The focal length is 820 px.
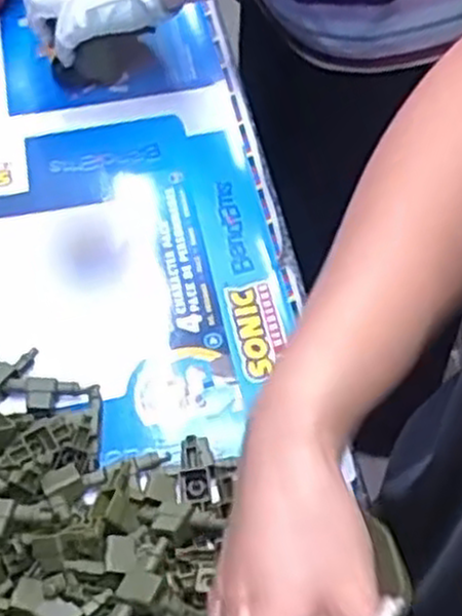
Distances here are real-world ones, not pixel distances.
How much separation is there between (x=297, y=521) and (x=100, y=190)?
0.481m

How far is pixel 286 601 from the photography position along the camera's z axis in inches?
11.06

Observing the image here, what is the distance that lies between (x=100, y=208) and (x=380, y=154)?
0.389m

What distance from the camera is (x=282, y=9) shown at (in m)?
0.744

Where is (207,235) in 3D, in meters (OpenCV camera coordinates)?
(-0.020, -0.059, 0.682)

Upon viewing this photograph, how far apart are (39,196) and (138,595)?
375mm

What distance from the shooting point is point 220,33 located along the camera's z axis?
0.830 m

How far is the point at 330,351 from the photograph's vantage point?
32.8 cm

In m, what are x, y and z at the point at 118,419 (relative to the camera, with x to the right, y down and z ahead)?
(-0.080, 0.079, 0.573)

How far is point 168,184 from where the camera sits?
71.8 centimetres

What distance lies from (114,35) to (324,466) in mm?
535

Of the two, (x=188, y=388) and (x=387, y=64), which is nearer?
(x=188, y=388)

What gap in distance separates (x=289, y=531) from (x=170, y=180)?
473mm

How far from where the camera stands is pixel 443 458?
310 millimetres

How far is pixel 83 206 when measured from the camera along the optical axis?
71.4cm

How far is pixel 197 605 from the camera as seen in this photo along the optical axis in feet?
1.549

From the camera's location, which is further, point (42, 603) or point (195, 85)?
point (195, 85)

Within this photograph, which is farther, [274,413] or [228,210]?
[228,210]

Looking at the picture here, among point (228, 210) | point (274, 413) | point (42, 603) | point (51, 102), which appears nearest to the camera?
point (274, 413)

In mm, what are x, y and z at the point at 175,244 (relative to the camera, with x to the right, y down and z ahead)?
(-46, -51, 675)

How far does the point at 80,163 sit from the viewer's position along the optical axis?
0.728 meters

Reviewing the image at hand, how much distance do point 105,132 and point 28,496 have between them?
37.5 cm

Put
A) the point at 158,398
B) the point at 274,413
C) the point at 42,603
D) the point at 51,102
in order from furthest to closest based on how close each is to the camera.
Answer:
the point at 51,102
the point at 158,398
the point at 42,603
the point at 274,413
